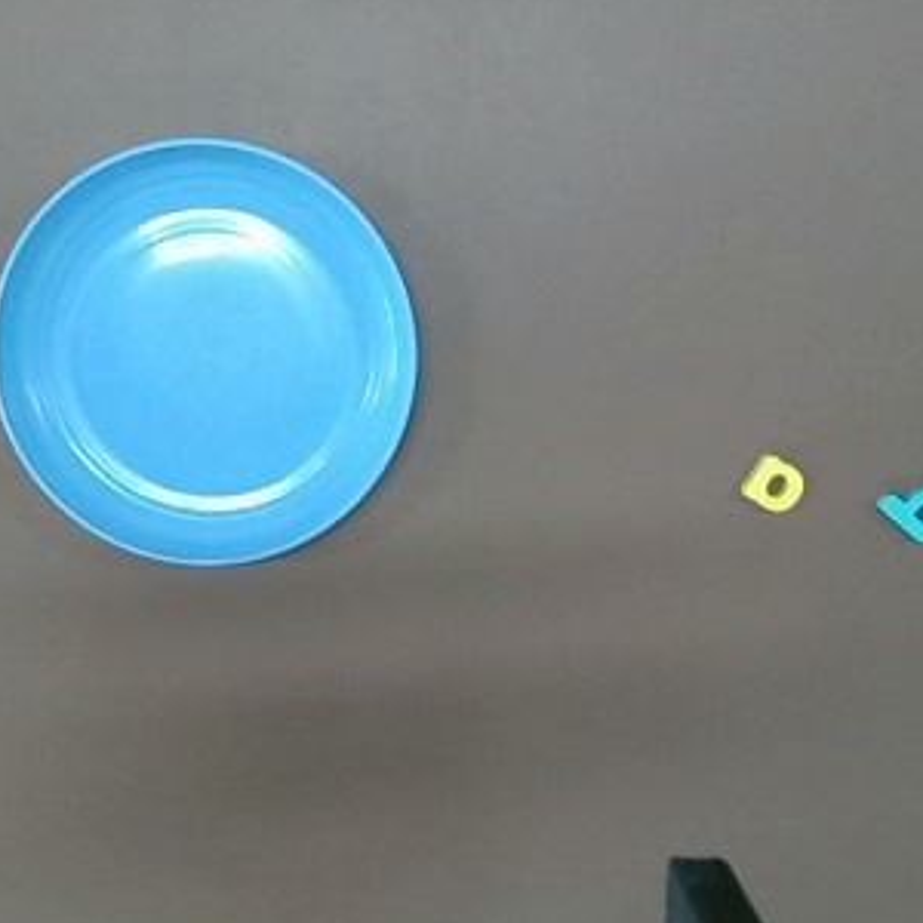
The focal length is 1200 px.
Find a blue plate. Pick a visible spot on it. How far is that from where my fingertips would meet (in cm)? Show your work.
Where the fingertips would meet: pixel (319, 885), depth ≈ 16.4 cm
Blue plate: pixel (204, 355), depth ≈ 56.9 cm
Forward = object depth - fingertip depth = 56.9 - 16.4 = 40.5 cm
Right of the fingertips ≈ -8.0 cm
Down from the fingertips ≈ -10.0 cm
Straight-line distance = sqrt(forward^2 + right^2 + down^2) = sqrt(40.5^2 + (-8.0)^2 + (-10.0)^2) = 42.5 cm
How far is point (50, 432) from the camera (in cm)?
56.4
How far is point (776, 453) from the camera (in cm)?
58.2
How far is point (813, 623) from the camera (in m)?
0.593
